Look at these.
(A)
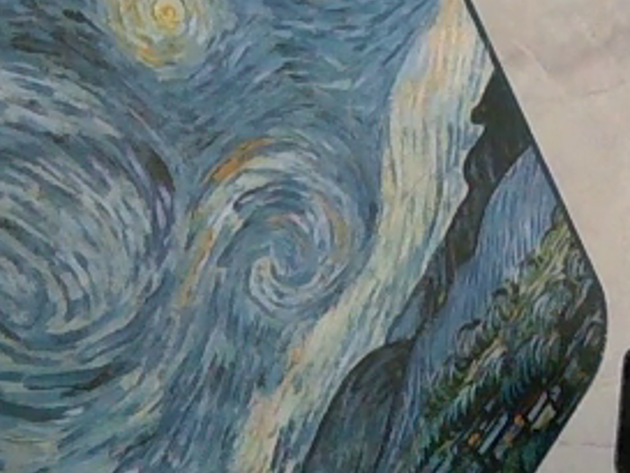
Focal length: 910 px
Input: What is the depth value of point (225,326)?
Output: About 11.8 centimeters.
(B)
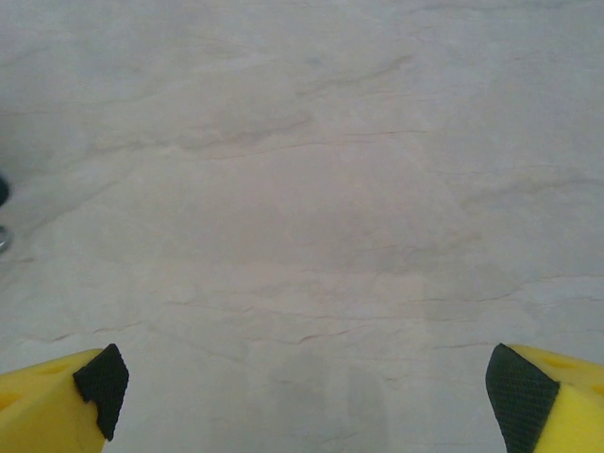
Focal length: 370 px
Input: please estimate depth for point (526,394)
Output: About 7.8 centimeters.
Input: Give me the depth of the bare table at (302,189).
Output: About 24.2 centimeters.
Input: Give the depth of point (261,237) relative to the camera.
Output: About 23.0 centimeters.
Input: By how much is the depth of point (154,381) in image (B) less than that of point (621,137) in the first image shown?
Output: 10.2 centimeters.
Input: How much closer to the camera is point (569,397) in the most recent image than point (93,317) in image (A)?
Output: 4.1 centimeters.
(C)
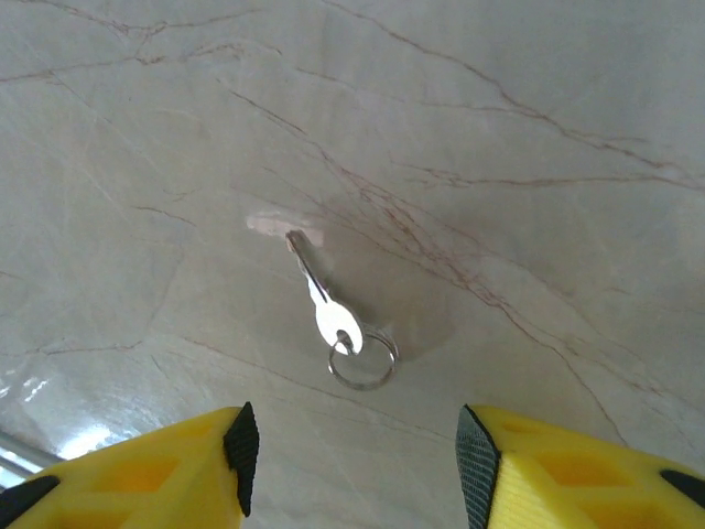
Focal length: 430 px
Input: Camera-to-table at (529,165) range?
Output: About 7.2 centimeters.
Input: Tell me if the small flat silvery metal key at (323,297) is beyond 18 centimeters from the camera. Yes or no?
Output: No.
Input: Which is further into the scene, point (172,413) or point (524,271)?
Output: Point (172,413).
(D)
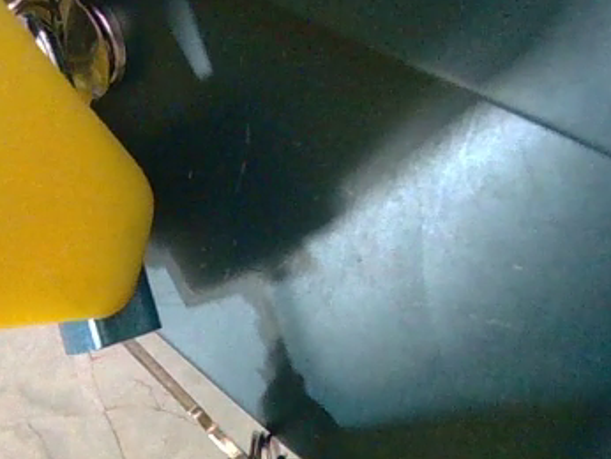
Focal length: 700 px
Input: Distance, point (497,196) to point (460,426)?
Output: About 2.5 centimeters.
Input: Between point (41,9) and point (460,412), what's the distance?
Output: About 6.8 centimeters.
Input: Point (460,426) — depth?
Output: About 6.9 centimeters.
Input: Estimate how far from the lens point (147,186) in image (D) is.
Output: About 7.8 centimeters.
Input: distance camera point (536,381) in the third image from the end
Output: About 7.5 centimeters.
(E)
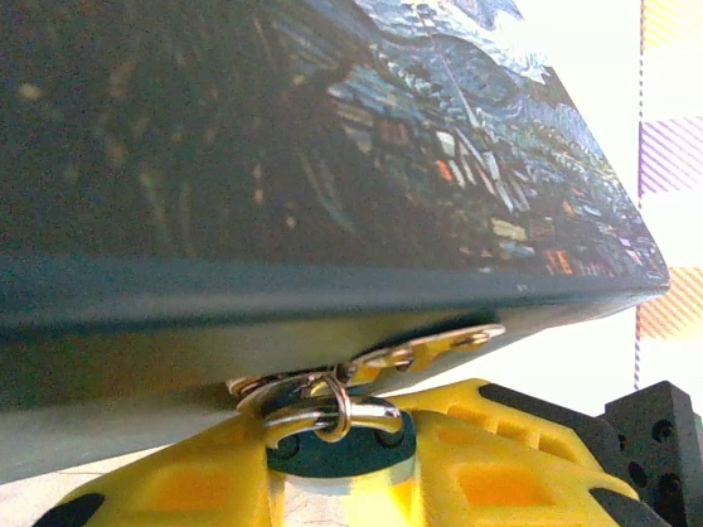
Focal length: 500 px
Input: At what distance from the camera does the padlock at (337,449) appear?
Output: About 8.2 centimeters.
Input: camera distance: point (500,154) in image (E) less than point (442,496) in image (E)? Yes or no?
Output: No.
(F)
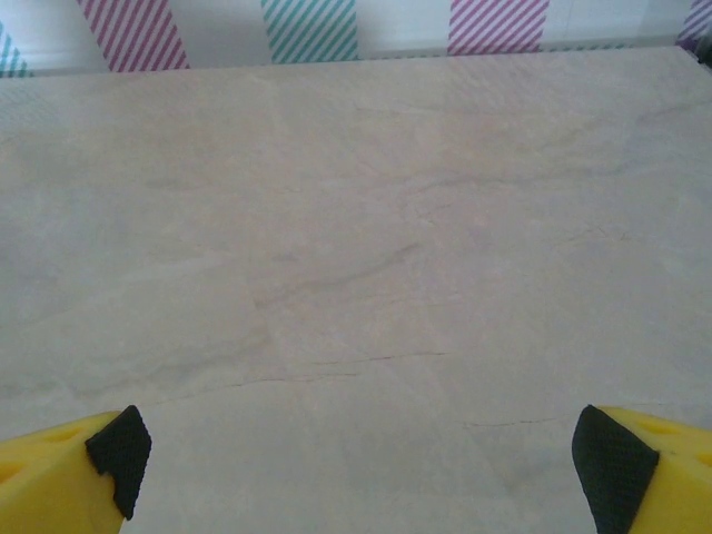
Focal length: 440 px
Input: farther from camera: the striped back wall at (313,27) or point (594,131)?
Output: The striped back wall at (313,27).
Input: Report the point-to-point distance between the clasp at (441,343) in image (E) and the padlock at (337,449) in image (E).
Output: About 2.5 centimeters.
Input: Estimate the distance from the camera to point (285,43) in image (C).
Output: About 7.9 centimeters.
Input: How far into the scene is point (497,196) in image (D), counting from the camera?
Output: About 5.8 centimeters.
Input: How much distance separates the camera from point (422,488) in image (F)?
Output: About 16.1 centimeters.
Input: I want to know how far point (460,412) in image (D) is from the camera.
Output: About 6.8 centimeters.
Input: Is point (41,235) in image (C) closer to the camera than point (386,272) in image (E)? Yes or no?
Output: No.
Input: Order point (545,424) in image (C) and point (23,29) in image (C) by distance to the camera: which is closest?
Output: Point (545,424) in image (C).
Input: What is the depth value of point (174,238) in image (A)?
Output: About 11.3 centimeters.
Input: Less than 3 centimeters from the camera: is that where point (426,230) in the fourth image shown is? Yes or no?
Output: No.
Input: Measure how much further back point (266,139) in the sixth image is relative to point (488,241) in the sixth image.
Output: About 8.7 centimeters.
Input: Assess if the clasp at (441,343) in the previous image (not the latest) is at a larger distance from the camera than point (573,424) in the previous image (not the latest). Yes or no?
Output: No.
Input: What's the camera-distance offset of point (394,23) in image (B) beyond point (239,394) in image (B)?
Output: About 10.0 centimeters.
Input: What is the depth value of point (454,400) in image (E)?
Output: About 13.4 centimeters.
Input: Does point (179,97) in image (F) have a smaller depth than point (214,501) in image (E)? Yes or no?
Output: No.
